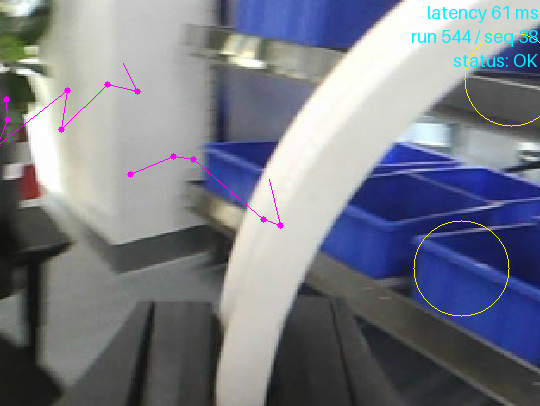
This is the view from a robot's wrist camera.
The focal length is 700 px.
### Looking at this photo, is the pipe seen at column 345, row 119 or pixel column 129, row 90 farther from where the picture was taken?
pixel column 129, row 90

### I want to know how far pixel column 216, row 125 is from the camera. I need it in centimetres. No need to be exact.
about 264 centimetres

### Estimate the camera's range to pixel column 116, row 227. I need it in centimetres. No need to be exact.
about 270 centimetres

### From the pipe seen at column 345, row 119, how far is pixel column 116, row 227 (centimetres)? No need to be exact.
about 269 centimetres

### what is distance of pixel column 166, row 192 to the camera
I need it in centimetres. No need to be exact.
about 278 centimetres

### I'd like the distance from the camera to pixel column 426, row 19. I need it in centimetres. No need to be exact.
about 8 centimetres

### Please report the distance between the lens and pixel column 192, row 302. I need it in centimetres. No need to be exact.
about 10 centimetres

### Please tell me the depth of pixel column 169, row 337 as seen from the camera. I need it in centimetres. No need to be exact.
about 9 centimetres

